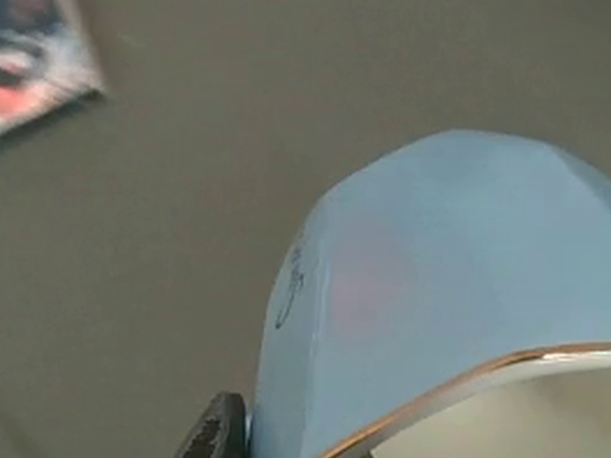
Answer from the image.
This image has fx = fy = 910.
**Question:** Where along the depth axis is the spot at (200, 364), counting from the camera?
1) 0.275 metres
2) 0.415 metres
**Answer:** 2

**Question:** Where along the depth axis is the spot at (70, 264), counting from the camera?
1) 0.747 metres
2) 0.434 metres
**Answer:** 2

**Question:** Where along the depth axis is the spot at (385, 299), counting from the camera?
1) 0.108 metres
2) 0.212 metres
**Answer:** 1

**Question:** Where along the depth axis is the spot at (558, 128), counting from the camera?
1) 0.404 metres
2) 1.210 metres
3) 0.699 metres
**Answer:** 1

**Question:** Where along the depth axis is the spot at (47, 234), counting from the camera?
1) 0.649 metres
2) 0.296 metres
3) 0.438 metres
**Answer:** 3

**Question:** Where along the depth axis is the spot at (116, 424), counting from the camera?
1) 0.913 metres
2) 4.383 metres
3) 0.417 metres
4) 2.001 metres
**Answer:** 3

